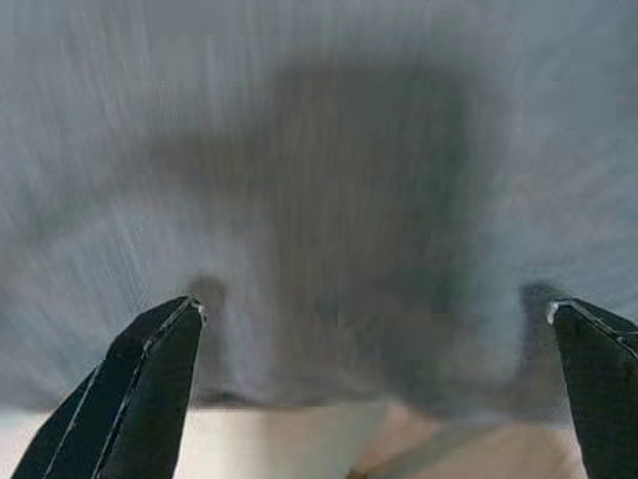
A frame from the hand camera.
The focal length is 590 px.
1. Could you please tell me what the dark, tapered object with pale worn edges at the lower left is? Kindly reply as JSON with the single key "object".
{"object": "gripper finger"}
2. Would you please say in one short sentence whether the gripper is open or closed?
The gripper is open.
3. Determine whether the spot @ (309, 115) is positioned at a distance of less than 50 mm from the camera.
No
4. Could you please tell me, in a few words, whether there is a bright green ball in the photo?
No, there isn't.
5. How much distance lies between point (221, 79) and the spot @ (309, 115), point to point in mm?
21
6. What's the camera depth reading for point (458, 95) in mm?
123
